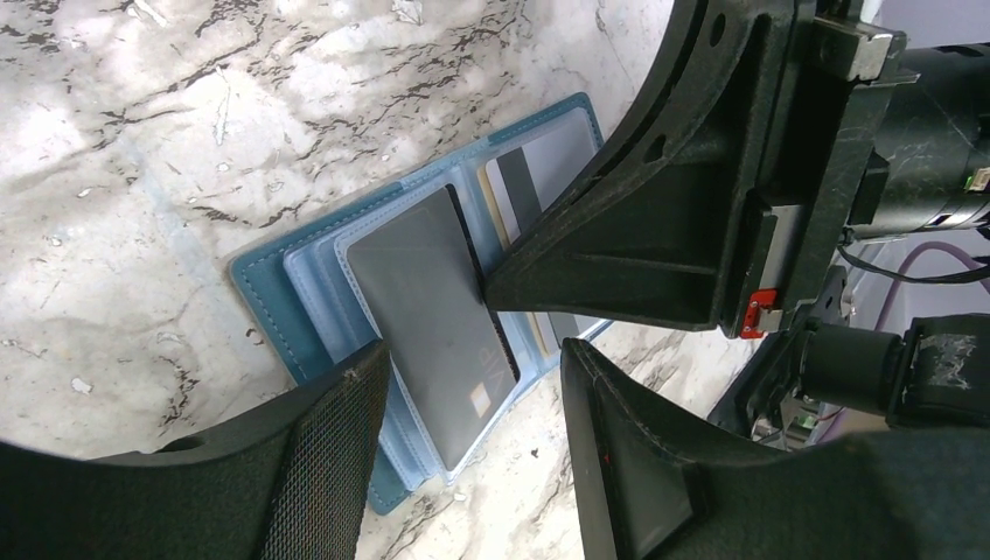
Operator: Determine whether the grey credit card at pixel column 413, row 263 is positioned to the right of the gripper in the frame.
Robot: Nope
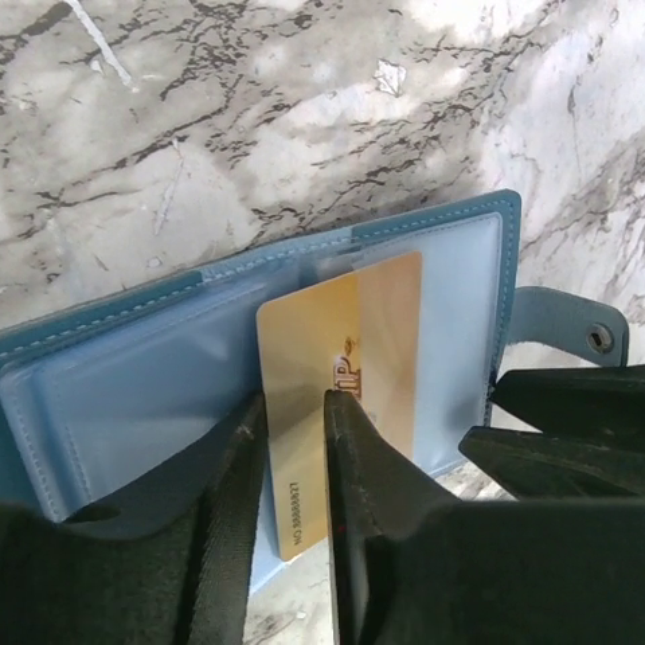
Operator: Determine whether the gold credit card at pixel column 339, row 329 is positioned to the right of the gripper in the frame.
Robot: Yep
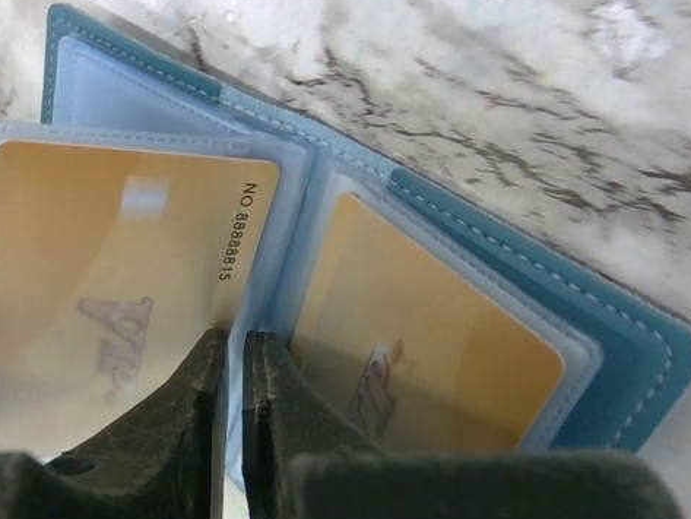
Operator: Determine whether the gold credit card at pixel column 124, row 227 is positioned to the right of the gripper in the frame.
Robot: Nope
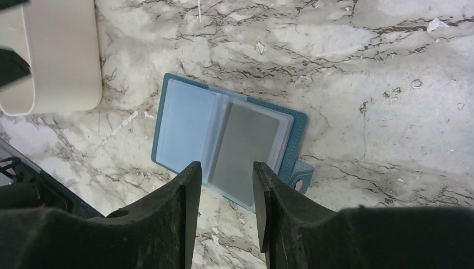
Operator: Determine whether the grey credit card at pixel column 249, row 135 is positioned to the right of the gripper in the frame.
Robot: Yep
